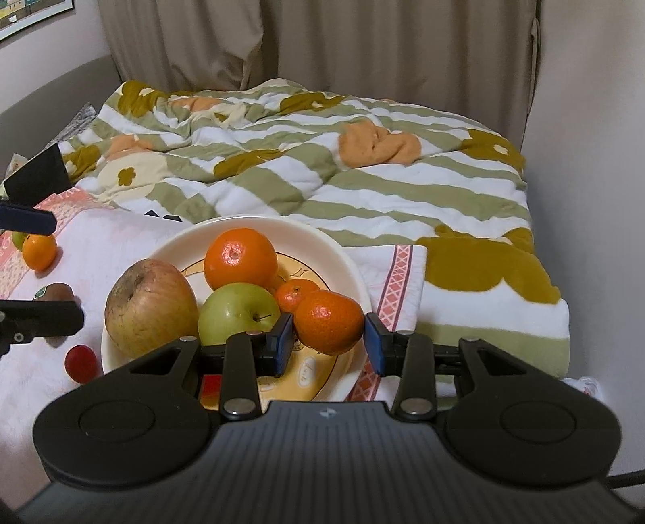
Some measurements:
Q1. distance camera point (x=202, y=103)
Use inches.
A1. About 39 inches

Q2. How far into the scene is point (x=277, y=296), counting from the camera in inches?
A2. About 8 inches

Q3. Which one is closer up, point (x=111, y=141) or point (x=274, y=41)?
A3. Point (x=111, y=141)

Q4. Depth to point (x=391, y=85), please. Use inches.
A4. About 44 inches

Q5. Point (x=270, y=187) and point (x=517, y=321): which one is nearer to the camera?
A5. Point (x=517, y=321)

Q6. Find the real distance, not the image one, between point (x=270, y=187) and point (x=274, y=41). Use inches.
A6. About 36 inches

